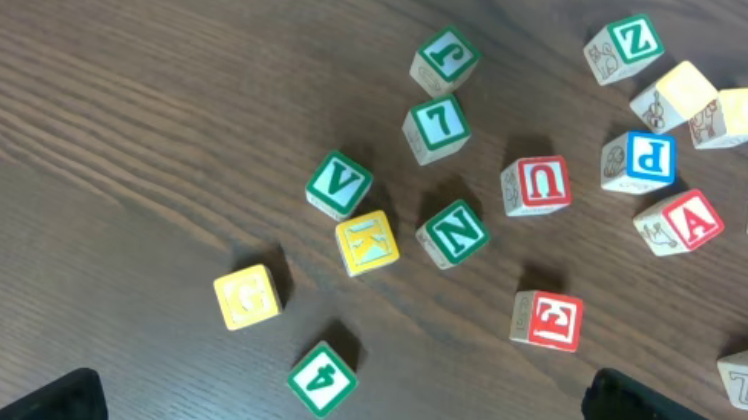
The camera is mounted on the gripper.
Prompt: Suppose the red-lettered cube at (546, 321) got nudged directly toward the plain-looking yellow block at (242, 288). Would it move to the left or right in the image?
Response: left

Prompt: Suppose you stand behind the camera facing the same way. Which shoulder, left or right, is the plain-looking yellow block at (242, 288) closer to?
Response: left

